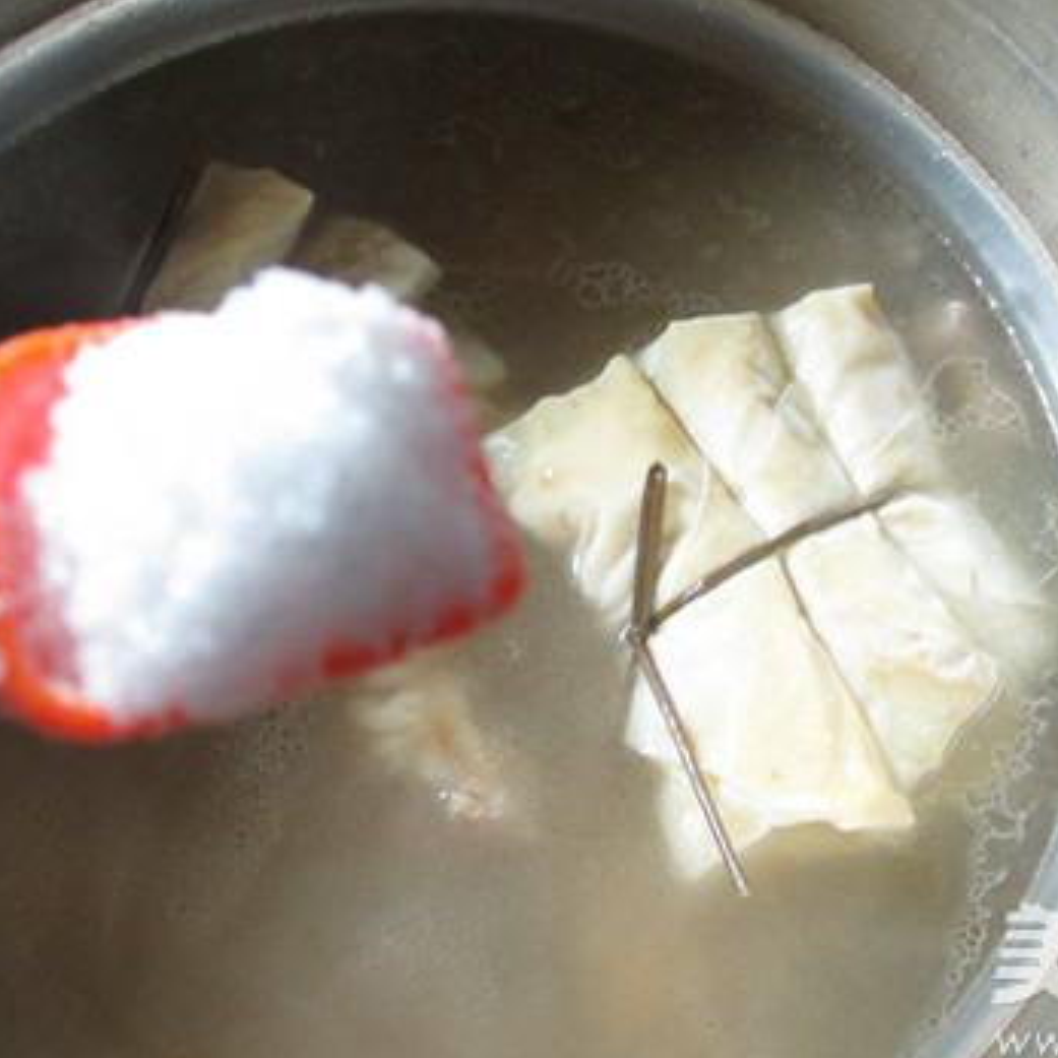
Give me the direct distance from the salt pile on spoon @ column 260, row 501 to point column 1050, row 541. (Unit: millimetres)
roughly 112 millimetres

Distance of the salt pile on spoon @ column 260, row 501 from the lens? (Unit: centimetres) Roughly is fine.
It's roughly 18 centimetres from the lens.

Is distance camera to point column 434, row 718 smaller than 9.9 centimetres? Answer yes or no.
No.

